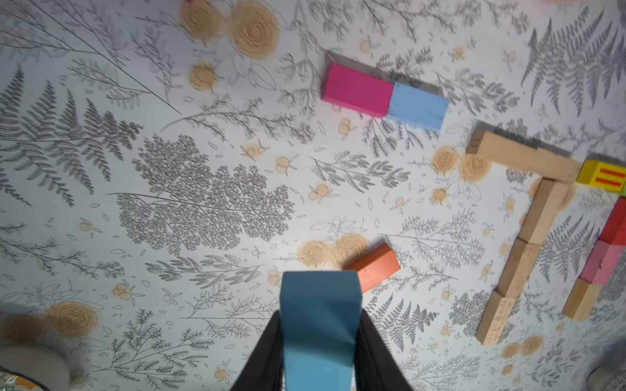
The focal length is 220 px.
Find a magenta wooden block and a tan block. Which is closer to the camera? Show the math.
Magenta wooden block: pixel (353, 90), depth ≈ 19.2 cm
Tan block: pixel (499, 308), depth ≈ 29.7 cm
Compare the depths: 19.2 < 29.7
Closer: magenta wooden block
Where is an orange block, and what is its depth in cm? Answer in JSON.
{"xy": [375, 267], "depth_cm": 24.3}
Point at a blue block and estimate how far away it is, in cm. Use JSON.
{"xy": [418, 108], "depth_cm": 20.7}
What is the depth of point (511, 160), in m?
0.241
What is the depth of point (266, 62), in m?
0.187
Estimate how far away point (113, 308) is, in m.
0.218
